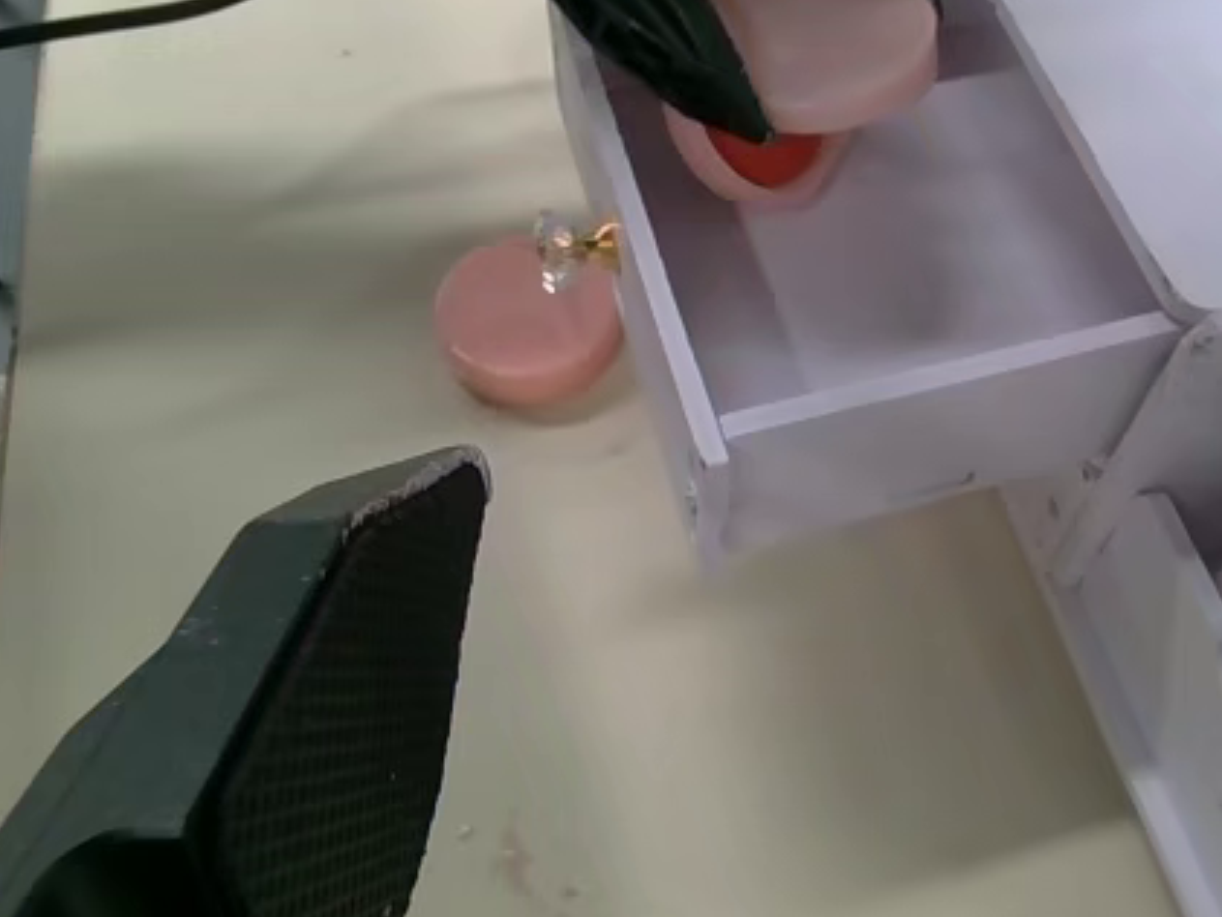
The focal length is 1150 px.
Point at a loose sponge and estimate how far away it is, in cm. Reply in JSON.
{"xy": [529, 323], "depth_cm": 33.5}
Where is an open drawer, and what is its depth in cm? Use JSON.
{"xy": [863, 311], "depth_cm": 26.0}
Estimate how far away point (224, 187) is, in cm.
37.3
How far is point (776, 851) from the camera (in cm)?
26.9
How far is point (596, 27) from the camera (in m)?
0.229
